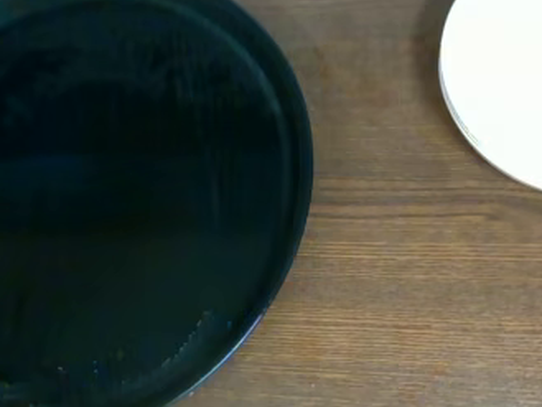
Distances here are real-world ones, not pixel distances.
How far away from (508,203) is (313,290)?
0.140 meters

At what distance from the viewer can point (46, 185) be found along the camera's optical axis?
1.317 ft

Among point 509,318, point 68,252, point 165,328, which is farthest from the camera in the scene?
point 68,252

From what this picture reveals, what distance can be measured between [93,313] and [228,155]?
14.3 centimetres

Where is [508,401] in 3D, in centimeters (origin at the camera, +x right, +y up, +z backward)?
(14.0, -11.7, -30.3)

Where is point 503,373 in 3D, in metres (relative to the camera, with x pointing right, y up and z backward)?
(0.139, -0.102, -0.309)

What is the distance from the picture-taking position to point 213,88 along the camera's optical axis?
16.11 inches

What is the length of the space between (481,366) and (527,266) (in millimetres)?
71

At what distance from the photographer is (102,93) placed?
1.388 feet

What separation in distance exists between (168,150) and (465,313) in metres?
0.234

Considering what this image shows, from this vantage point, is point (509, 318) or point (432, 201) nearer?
point (509, 318)

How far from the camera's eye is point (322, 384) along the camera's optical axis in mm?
322

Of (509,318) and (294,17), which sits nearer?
(509,318)

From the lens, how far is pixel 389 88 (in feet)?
1.282

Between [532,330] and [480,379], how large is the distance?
45 millimetres

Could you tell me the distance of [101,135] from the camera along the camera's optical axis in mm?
410

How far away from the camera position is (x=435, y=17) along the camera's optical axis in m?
0.408

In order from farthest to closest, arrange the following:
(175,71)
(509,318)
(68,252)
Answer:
1. (175,71)
2. (68,252)
3. (509,318)

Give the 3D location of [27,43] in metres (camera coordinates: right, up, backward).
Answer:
(-0.200, 0.130, -0.451)

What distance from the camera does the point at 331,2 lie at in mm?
427

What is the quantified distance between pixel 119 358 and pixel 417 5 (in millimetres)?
336

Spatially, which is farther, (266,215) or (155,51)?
(155,51)

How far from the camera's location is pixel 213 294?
0.351 m
